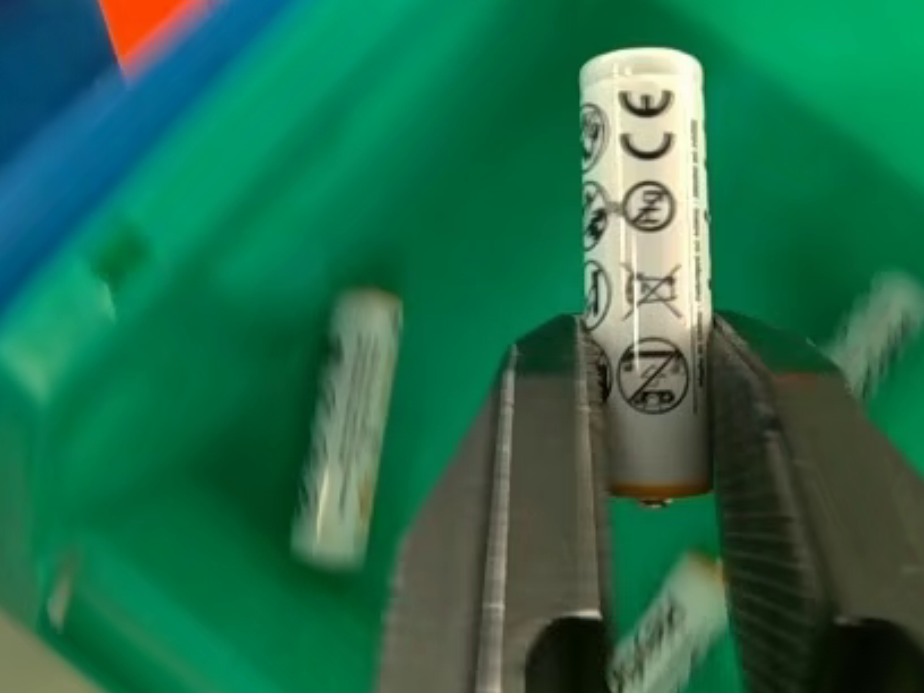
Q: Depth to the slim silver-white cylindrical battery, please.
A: 9.3 cm
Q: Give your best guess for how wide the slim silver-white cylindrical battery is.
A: 1.3 cm
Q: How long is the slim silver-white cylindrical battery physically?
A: 4.8 cm
